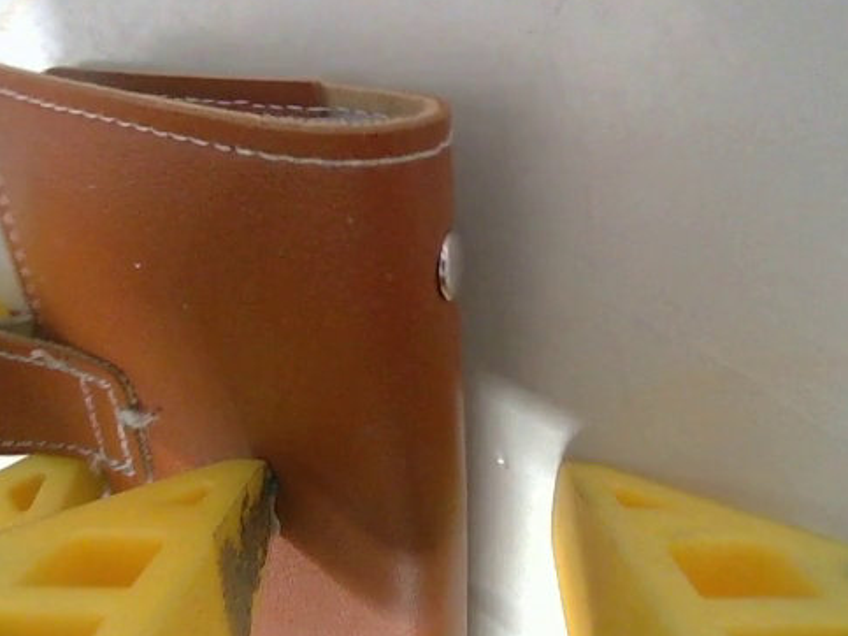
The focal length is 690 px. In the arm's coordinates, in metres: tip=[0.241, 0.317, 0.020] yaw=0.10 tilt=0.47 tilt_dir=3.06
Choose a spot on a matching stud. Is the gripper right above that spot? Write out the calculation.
Matching stud: pixel (448, 266)
Where the gripper would land: (412, 491)
Error right in the image ~ 0.007 m
Error up in the image ~ 0.038 m
Image right, in the arm's axes = (cos(yaw), sin(yaw)) = (cos(0.10), sin(0.10)) = (0.995, 0.100)
Image up, in the arm's axes = (-sin(yaw), cos(yaw)) = (-0.100, 0.995)
Move = error right * image right + error up * image up = 0.007 * (0.995, 0.100) + 0.038 * (-0.100, 0.995) = (0.003, 0.039) m
Goal = tip + move = (0.241, 0.317) + (0.003, 0.039) = (0.244, 0.356) m
Length of the move = sqrt(0.003**2 + 0.039**2) = 0.039 m
Lined up (within 0.02 m)? 0.039 >= 0.02, so no
